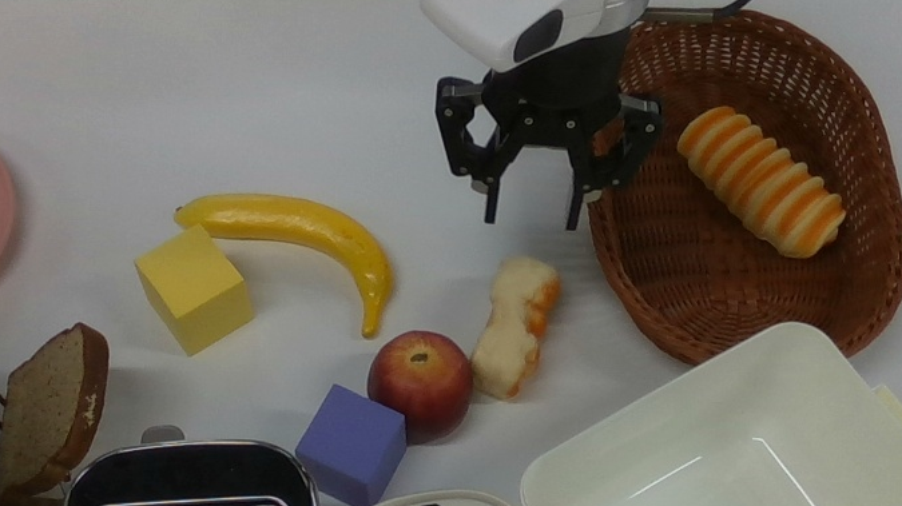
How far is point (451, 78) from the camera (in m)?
0.730
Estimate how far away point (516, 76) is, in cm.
68.1
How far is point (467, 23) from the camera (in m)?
0.607
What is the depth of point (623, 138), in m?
0.752
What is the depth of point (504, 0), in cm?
60.3
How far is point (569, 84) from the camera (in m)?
0.672
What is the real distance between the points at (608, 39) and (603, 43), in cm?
0.5
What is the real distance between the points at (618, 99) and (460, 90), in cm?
9.5
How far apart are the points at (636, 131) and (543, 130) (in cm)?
5.7
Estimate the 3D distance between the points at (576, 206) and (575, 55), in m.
0.144
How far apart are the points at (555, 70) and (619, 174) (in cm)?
11.3
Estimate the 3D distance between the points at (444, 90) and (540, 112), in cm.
6.0
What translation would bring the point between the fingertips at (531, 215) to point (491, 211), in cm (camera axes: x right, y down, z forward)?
-2.8, 0.0, -1.6
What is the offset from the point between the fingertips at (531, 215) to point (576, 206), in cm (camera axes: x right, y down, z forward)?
2.8, -0.2, -2.4
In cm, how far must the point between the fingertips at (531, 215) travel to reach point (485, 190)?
4.2
